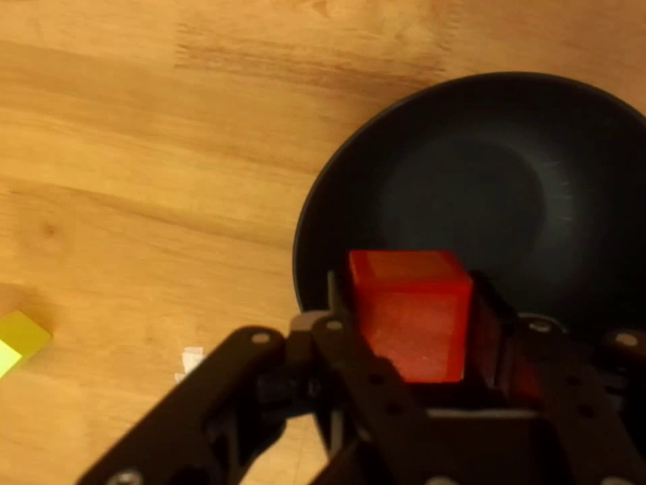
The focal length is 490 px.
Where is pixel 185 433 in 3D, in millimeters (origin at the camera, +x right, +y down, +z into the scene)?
(-25, 34, 87)

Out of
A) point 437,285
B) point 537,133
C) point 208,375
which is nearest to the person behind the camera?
point 208,375

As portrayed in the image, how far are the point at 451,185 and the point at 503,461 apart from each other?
200 millimetres

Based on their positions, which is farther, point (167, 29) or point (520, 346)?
point (167, 29)

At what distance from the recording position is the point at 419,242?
0.933 ft

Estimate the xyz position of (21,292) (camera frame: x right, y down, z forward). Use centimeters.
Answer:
(-20.2, 3.3, 32.8)

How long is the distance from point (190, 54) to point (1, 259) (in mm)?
188

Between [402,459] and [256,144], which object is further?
[256,144]

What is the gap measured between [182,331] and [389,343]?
0.696ft

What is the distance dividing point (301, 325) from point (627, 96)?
8.41 inches

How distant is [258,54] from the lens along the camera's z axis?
0.251 meters

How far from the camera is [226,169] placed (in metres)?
0.279

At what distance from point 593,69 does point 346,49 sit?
120 millimetres

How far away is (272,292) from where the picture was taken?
31.2 centimetres

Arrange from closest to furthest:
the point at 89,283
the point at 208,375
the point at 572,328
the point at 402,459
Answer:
the point at 402,459
the point at 208,375
the point at 572,328
the point at 89,283

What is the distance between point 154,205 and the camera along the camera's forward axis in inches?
11.51

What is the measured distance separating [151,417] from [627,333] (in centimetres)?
11.1

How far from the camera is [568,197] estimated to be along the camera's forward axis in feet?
0.849

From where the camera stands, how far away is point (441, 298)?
0.150 meters

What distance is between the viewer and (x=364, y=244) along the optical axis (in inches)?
10.96

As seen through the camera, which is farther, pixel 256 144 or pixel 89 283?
pixel 89 283

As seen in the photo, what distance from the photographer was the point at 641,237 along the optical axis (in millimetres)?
226

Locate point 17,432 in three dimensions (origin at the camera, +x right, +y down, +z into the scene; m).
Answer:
(-0.242, 0.151, 0.386)
